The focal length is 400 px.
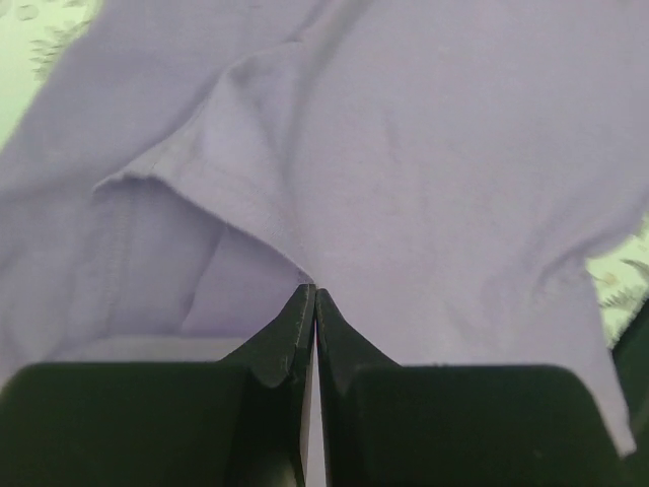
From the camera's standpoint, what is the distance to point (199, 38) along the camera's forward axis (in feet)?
0.656

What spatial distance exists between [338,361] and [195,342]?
0.162 m

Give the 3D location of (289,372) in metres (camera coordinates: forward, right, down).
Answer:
(0.072, -0.005, 0.023)

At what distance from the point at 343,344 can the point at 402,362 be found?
18.4 cm

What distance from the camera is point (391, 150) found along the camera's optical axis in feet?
0.761

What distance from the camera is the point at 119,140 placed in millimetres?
201

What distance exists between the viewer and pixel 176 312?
8.56 inches

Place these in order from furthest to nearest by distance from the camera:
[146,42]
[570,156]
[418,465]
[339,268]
[570,156] → [339,268] → [146,42] → [418,465]

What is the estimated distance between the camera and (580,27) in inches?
9.60

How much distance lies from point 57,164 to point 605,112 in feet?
1.081

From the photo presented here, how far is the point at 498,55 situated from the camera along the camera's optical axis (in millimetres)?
236

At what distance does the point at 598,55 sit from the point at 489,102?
0.271 feet

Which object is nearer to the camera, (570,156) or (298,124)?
(298,124)

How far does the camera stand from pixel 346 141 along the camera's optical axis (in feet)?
0.740

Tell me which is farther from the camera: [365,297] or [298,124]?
[365,297]

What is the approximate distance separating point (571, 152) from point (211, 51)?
231 mm

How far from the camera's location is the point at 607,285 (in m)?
0.285

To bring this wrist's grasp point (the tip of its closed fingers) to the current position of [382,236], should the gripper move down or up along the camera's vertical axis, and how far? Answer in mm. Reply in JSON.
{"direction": "up", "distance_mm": 24}

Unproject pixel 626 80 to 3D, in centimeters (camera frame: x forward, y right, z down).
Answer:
(25.7, 20.3, -10.9)

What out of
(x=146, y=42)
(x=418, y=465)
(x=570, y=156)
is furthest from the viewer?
(x=570, y=156)

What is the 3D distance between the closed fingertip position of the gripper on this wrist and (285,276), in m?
0.076

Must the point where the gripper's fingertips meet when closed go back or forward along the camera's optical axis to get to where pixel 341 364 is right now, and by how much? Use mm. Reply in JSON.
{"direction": "back", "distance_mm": 72}

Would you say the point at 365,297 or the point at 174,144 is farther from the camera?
the point at 365,297

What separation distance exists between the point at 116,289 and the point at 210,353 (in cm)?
6.1

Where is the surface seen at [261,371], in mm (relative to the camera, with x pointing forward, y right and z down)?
(73, -10, 23)

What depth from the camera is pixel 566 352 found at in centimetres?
28.4

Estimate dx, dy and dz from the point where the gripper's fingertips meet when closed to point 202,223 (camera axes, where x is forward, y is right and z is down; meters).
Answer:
(0.063, -0.060, -0.030)
